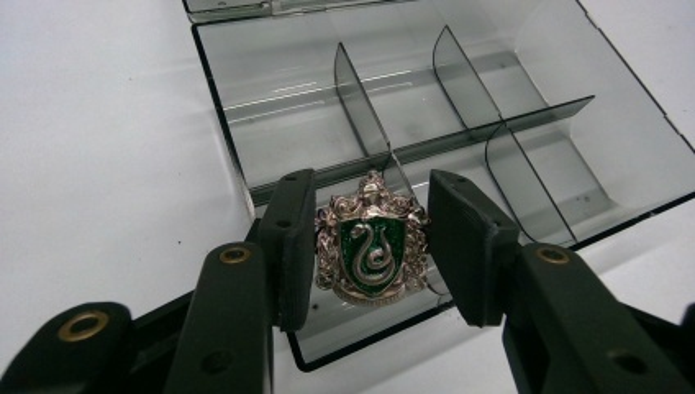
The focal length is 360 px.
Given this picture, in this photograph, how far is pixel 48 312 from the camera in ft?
0.41

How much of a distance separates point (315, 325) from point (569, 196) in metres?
0.14

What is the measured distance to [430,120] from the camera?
0.605 feet

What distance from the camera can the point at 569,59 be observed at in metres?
0.18

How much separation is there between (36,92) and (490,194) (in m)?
0.21

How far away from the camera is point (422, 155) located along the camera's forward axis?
16.0 cm

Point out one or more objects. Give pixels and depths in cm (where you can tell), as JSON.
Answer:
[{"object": "clear smoky-grey plastic divider box", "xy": [574, 105]}, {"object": "silver snake", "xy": [372, 250], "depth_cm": 9.2}]

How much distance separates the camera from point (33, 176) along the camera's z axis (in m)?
0.14

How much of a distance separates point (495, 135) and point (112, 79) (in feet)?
0.59

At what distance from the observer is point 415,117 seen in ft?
0.60

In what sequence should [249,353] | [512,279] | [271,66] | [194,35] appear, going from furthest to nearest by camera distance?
1. [271,66]
2. [194,35]
3. [512,279]
4. [249,353]

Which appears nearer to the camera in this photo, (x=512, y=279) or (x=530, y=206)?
(x=512, y=279)

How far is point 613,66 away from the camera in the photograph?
0.17 metres

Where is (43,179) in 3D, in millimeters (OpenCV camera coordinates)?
(-121, -7, 141)

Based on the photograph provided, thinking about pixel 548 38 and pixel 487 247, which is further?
pixel 548 38

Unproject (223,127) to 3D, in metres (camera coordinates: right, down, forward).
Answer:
(-0.040, -0.022, 0.113)

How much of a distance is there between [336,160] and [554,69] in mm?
133

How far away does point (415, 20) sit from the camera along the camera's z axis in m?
0.21
